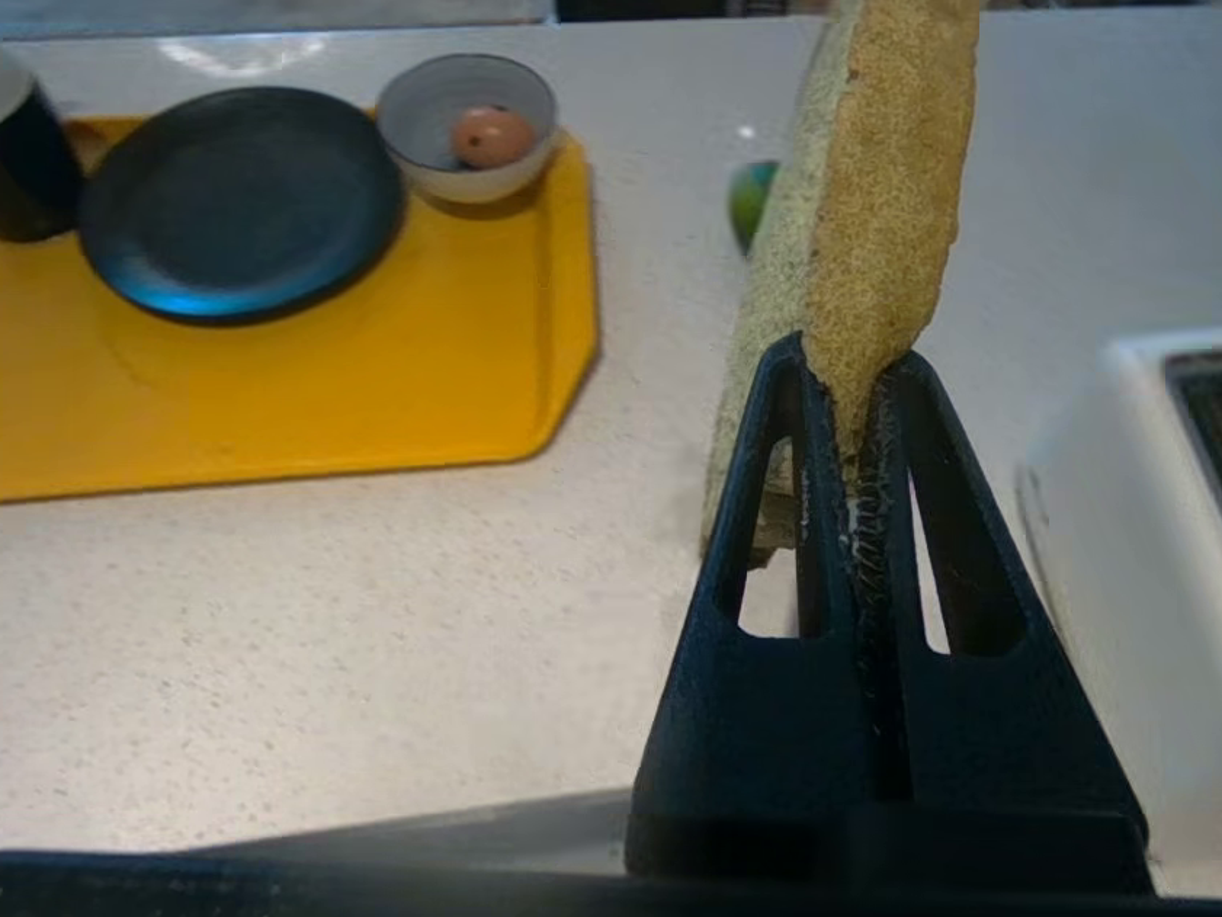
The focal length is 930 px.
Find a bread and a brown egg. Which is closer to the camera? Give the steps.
Bread: at (859, 220), depth ~ 10.2 cm
Brown egg: at (491, 135), depth ~ 63.2 cm
Comparison: 10.2 < 63.2
Closer to the camera: bread
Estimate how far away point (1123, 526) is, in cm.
43.8
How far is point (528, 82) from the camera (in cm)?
64.4
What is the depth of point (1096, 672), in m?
0.476
